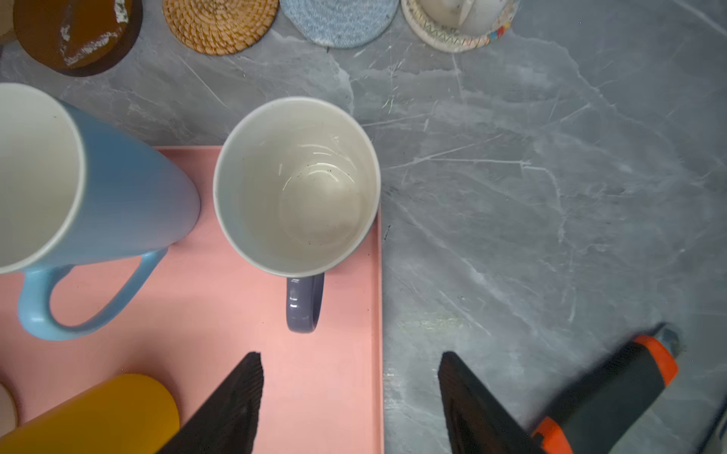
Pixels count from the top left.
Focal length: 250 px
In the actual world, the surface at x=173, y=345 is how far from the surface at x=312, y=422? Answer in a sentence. Going straight from the surface at x=173, y=345 to the surface at x=312, y=422 covers 12.8cm.
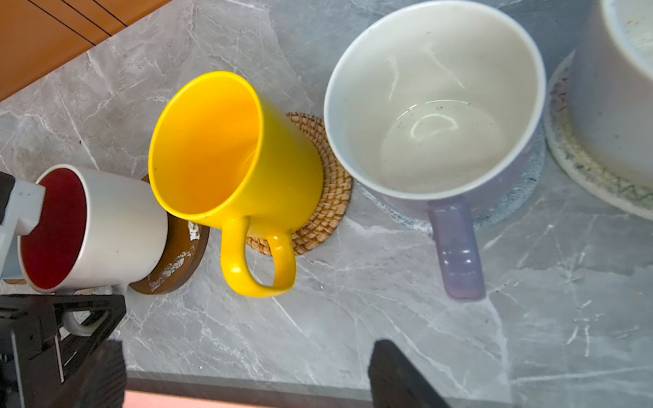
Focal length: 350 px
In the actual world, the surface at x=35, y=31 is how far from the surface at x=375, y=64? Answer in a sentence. Going straight from the surface at x=35, y=31 to the surface at x=375, y=64 covers 53.4cm.
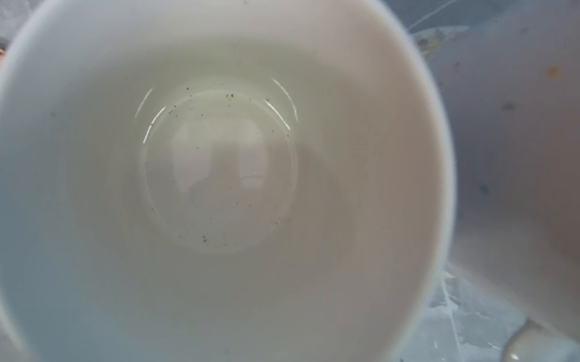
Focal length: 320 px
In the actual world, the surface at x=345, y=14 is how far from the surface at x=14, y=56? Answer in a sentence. Going straight from the surface at x=345, y=14 to the surface at x=14, y=56 covers 6.3cm.
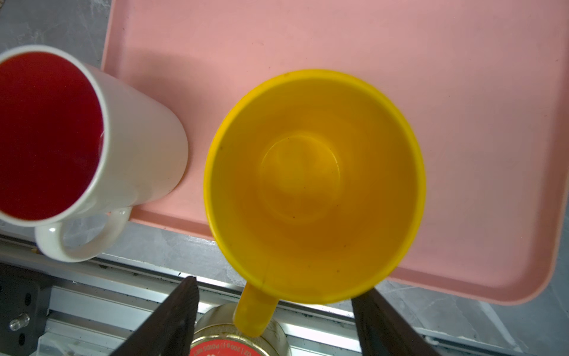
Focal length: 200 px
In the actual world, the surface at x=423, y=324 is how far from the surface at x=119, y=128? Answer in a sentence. Going straight from the surface at x=423, y=324 to the surface at x=119, y=128 covers 25.5cm.
